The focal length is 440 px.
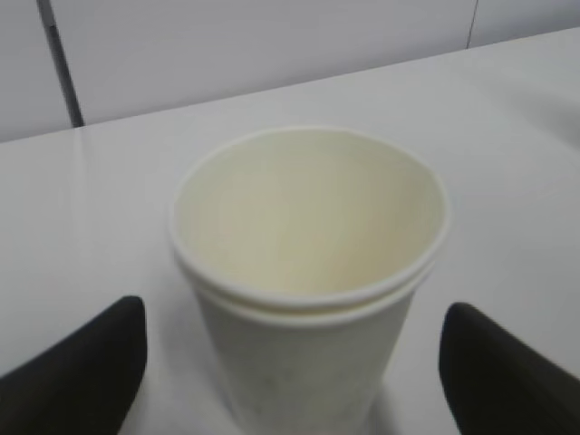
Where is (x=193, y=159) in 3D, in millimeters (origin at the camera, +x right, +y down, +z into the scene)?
(-63, -29, 291)

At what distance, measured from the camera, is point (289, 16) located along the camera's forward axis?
363mm

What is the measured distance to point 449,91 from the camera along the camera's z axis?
1.232 ft

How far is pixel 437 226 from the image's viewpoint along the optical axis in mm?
228

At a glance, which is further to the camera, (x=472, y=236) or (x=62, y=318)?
(x=472, y=236)

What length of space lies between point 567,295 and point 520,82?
252mm

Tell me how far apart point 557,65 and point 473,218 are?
273 mm

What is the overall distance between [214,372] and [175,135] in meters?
0.195

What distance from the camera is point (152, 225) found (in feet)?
0.779

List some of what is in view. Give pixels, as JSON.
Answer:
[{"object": "cup", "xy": [308, 273]}]

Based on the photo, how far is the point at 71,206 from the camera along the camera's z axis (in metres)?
0.251

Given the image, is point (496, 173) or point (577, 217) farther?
point (496, 173)

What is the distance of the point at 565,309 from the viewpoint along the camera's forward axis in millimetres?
191

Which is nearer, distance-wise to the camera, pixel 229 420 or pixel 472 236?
pixel 229 420

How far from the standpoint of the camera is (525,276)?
0.206 metres

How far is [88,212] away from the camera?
0.808ft

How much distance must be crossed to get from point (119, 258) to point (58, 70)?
6.59 inches

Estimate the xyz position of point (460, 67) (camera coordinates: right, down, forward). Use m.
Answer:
(0.160, -0.127, 0.420)
